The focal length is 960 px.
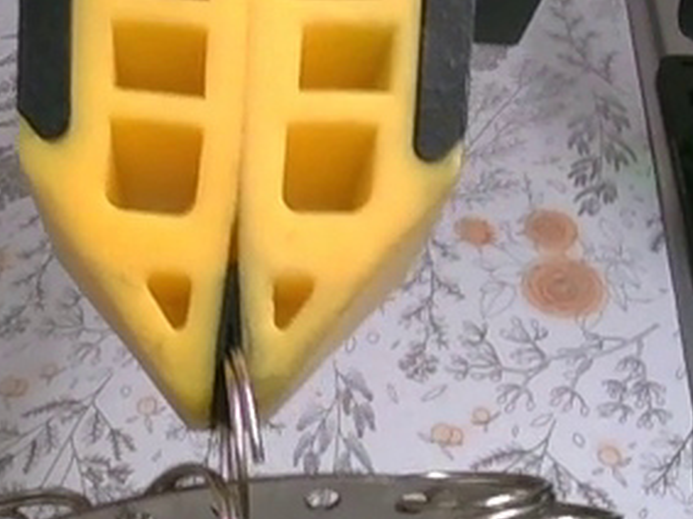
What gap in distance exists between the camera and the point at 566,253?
1.632ft

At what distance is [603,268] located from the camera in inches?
19.24

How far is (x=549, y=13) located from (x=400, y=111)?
0.581 metres

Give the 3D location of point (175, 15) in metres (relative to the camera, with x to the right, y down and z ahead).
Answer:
(-0.019, -0.027, 0.103)

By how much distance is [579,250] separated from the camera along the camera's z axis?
0.497 m

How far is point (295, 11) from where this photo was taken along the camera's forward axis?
0.346 feet

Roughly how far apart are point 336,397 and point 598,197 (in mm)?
191

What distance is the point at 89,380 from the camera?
0.442m

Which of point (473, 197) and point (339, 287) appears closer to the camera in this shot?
point (339, 287)

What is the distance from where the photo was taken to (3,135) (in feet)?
1.887

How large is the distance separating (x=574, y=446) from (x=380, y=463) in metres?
0.082

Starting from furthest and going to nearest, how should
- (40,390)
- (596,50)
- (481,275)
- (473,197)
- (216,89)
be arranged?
1. (596,50)
2. (473,197)
3. (481,275)
4. (40,390)
5. (216,89)

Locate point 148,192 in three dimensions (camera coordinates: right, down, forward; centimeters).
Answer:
(-2.4, -0.8, 11.3)

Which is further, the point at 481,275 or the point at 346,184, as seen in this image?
the point at 481,275

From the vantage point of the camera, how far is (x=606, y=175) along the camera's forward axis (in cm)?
53.8

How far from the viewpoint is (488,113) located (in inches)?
22.76

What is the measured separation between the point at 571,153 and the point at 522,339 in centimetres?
14.2
